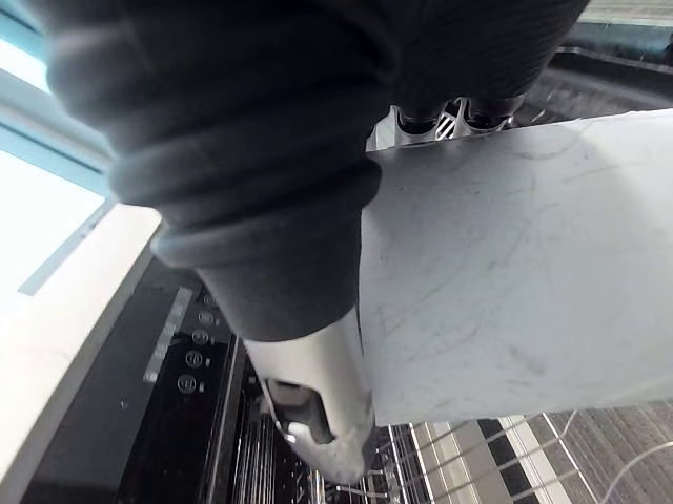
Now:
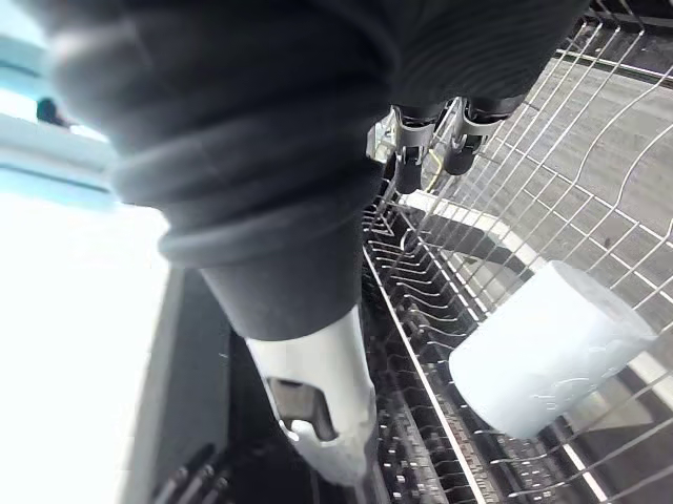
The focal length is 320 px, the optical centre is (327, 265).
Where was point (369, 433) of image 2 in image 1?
on the gripper
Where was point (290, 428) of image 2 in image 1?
on the gripper
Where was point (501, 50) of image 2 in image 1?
on the gripper
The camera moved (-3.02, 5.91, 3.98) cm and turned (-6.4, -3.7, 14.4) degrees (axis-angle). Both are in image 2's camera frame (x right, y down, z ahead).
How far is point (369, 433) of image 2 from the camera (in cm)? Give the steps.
In image 1: it moves with the camera, so can't triangulate
Depth by eye ≈ 8.0 cm
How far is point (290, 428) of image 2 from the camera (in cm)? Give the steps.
In image 1: it moves with the camera, so can't triangulate
Depth by eye ≈ 7.4 cm
